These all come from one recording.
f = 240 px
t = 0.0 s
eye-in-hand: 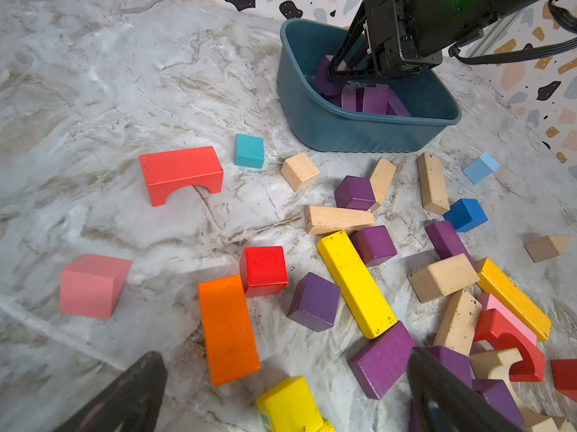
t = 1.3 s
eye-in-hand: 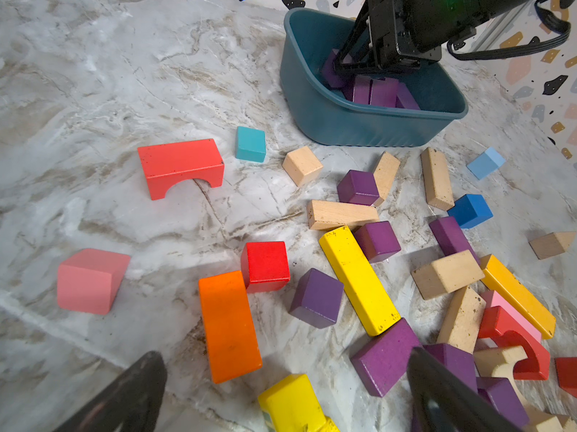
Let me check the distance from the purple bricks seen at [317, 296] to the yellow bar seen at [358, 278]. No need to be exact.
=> 47 millimetres.
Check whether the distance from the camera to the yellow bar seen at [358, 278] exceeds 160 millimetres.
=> Yes.
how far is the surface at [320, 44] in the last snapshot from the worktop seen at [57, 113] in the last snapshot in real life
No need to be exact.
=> 304 millimetres.
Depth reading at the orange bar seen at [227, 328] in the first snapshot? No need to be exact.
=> 151 millimetres.
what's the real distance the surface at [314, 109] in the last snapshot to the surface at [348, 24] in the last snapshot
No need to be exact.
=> 161 millimetres.
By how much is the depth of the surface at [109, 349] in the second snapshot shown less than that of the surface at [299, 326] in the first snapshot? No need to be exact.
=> 50 millimetres.
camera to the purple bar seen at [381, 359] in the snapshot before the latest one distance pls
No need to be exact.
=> 187 millimetres.
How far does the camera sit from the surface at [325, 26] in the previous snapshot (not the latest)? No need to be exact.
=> 320 millimetres.
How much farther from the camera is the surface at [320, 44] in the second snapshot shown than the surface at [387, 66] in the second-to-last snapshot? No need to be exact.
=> 107 millimetres.
